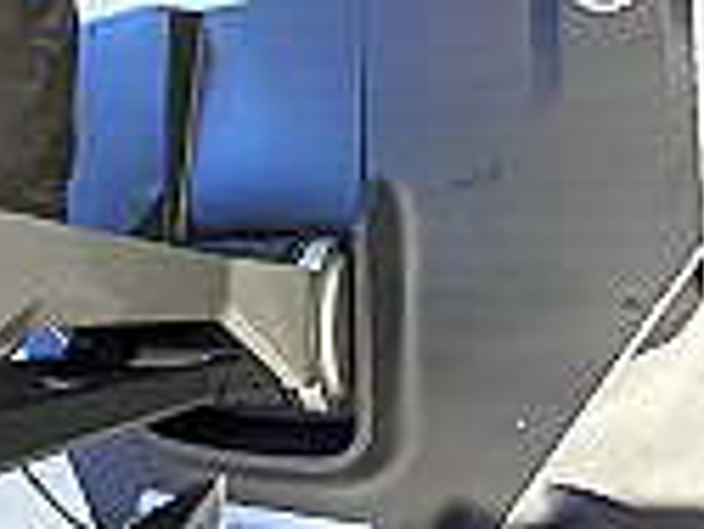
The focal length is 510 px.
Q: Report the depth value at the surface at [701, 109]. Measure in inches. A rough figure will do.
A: 14 in
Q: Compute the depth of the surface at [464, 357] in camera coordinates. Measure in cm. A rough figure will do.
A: 36 cm
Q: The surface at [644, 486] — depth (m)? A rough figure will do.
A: 0.62 m
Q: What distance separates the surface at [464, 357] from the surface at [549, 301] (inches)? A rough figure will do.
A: 3 in
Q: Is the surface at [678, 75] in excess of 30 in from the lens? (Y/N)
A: N
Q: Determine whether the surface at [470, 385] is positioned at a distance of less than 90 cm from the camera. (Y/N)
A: Y
